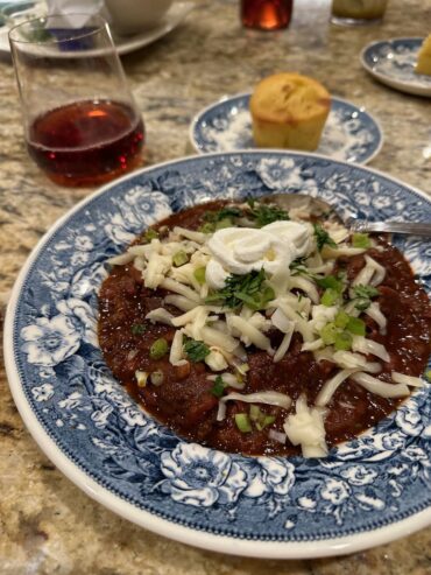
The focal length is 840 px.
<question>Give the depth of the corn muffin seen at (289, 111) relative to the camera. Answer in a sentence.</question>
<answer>Seen from the camera, the corn muffin seen at (289, 111) lies at a depth of 62.9 centimetres.</answer>
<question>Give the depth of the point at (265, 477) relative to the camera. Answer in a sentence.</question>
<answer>Seen from the camera, the point at (265, 477) lies at a depth of 41.5 centimetres.</answer>
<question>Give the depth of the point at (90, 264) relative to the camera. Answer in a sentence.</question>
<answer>Seen from the camera, the point at (90, 264) lies at a depth of 51.8 centimetres.</answer>
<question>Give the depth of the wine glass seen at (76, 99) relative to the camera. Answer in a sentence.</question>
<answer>Seen from the camera, the wine glass seen at (76, 99) lies at a depth of 62.5 centimetres.</answer>
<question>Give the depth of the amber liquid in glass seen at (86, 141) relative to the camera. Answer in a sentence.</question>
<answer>Seen from the camera, the amber liquid in glass seen at (86, 141) lies at a depth of 59.6 centimetres.</answer>
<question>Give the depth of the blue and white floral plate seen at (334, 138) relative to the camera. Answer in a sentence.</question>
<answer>Seen from the camera, the blue and white floral plate seen at (334, 138) lies at a depth of 66.4 centimetres.</answer>
